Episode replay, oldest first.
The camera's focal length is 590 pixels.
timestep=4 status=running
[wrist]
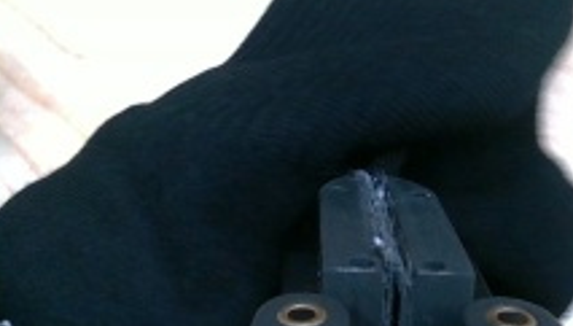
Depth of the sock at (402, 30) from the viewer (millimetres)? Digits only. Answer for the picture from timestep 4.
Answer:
121
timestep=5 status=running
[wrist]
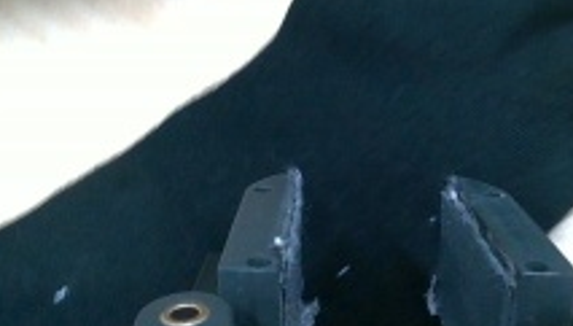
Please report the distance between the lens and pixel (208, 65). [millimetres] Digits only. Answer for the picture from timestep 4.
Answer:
155
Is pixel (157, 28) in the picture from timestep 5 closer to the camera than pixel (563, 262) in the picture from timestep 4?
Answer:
No
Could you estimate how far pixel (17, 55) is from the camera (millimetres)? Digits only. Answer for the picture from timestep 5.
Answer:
164
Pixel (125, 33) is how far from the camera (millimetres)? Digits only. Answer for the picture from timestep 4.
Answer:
161
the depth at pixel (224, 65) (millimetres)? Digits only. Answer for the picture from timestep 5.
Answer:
157
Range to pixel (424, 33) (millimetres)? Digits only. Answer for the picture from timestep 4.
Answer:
119
